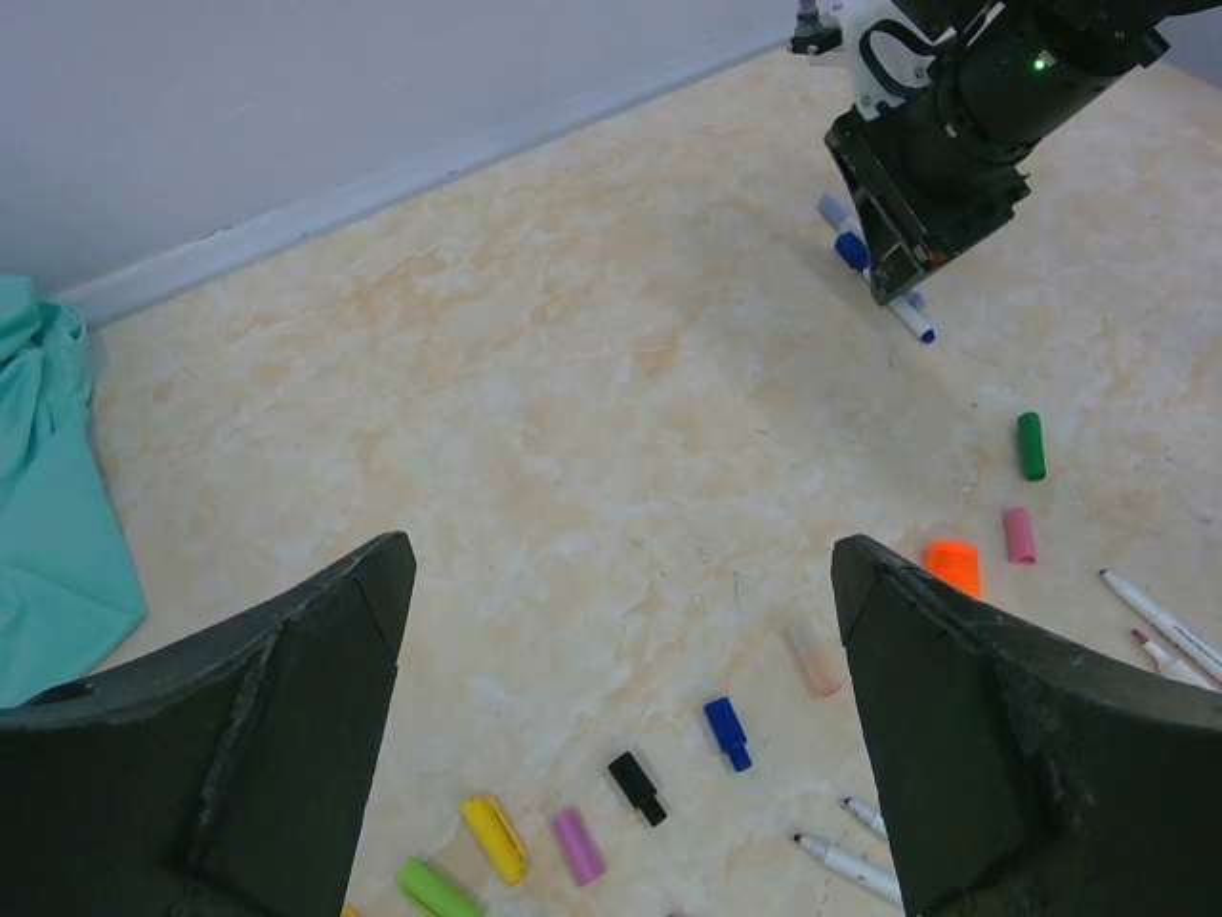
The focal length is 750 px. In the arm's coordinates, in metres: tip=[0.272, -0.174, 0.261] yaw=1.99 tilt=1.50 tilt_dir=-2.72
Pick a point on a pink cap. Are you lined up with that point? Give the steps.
Pink cap: at (583, 854)
Where the gripper would land if lowered straight down: (676, 810)
Error right in the image ~ -0.042 m
Error up in the image ~ -0.020 m
Image right, in the arm's axes = (cos(yaw), sin(yaw)) = (cos(1.99), sin(1.99)) = (-0.407, 0.913)
Image up, in the arm's axes = (-sin(yaw), cos(yaw)) = (-0.913, -0.407)
Move = error right * image right + error up * image up = -0.042 * (-0.407, 0.913) + (-0.020) * (-0.913, -0.407) = (0.035, -0.030) m
Goal = tip + move = (0.272, -0.174) + (0.035, -0.030) = (0.307, -0.204) m
Distance to move = sqrt(0.035**2 + (-0.030)**2) = 0.046 m
Lined up (within 0.02 m)? 0.046 >= 0.02, so no
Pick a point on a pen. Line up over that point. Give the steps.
Pen: at (821, 849)
Where the gripper would land if lowered straight down: (676, 810)
Error right in the image ~ 0.064 m
Error up in the image ~ -0.018 m
Image right, in the arm's axes = (cos(yaw), sin(yaw)) = (cos(1.99), sin(1.99)) = (-0.407, 0.913)
Image up, in the arm's axes = (-sin(yaw), cos(yaw)) = (-0.913, -0.407)
Move = error right * image right + error up * image up = 0.064 * (-0.407, 0.913) + (-0.018) * (-0.913, -0.407) = (-0.010, 0.066) m
Goal = tip + move = (0.272, -0.174) + (-0.010, 0.066) = (0.262, -0.108) m
Distance to move = sqrt((-0.010)**2 + 0.066**2) = 0.067 m
Lined up to begin with (within 0.02 m)? 0.067 >= 0.02, so no
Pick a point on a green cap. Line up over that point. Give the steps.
Green cap: at (417, 889)
Where the gripper would land if lowered straight down: (676, 810)
Error right in the image ~ -0.115 m
Error up in the image ~ -0.034 m
Image right, in the arm's axes = (cos(yaw), sin(yaw)) = (cos(1.99), sin(1.99)) = (-0.407, 0.913)
Image up, in the arm's axes = (-sin(yaw), cos(yaw)) = (-0.913, -0.407)
Move = error right * image right + error up * image up = -0.115 * (-0.407, 0.913) + (-0.034) * (-0.913, -0.407) = (0.078, -0.091) m
Goal = tip + move = (0.272, -0.174) + (0.078, -0.091) = (0.350, -0.265) m
Distance to move = sqrt(0.078**2 + (-0.091)**2) = 0.120 m
Lined up to begin with (within 0.02 m)? 0.120 >= 0.02, so no
